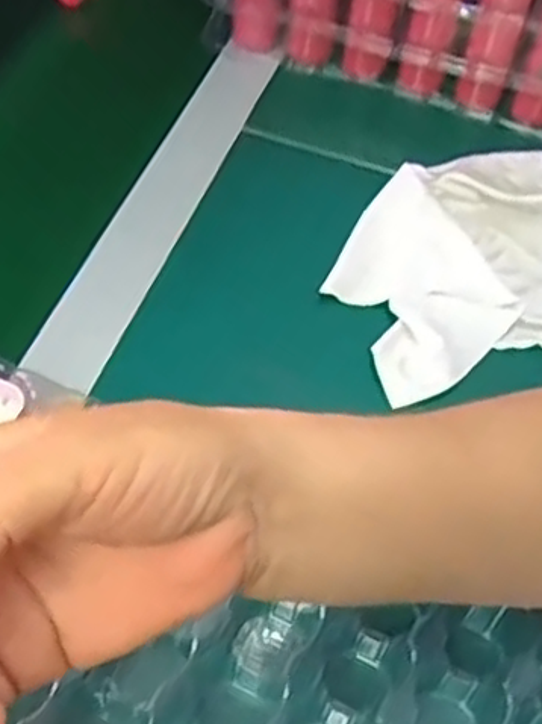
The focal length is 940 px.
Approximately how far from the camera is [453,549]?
33.7 cm

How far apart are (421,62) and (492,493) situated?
0.36m

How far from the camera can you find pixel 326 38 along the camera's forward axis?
0.62m

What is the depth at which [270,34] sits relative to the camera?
640 millimetres

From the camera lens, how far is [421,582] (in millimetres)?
335

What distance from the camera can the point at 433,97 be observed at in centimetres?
64.6

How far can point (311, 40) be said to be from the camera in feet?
2.07

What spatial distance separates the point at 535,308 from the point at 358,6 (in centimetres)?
22.4

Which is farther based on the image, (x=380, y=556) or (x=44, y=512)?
(x=380, y=556)

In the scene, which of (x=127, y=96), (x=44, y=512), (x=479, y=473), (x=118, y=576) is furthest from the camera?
(x=127, y=96)

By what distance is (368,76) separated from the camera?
644mm

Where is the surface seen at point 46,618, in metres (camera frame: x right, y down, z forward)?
(-0.067, 0.076, 0.273)

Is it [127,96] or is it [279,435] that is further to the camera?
[127,96]

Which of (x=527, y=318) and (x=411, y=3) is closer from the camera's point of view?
(x=527, y=318)

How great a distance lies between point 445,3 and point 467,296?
0.17 m

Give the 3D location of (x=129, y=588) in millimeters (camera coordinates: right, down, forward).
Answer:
(-42, 68, 275)

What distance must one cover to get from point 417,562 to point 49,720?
150mm

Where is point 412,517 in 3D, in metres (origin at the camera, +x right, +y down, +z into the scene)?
(0.049, 0.054, 0.320)

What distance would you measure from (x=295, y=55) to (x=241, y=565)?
1.472 feet

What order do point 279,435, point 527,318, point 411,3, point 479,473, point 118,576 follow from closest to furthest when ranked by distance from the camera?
1. point 118,576
2. point 279,435
3. point 479,473
4. point 527,318
5. point 411,3

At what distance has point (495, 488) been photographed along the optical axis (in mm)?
343

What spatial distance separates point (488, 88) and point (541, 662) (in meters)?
0.37

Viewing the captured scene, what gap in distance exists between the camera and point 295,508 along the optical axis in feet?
0.98
